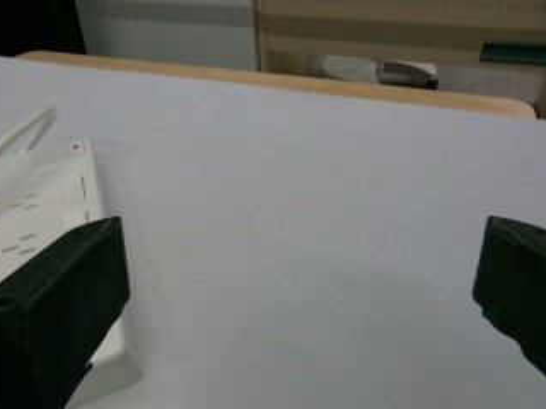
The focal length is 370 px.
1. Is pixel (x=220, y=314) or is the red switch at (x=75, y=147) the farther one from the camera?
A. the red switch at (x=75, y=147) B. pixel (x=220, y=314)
A
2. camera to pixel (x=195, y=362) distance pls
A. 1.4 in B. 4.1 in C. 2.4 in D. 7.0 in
D
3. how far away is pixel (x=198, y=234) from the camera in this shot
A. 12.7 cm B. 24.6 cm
B
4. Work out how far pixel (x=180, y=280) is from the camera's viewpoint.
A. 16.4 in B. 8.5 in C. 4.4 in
B
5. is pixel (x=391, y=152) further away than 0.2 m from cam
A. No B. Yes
B
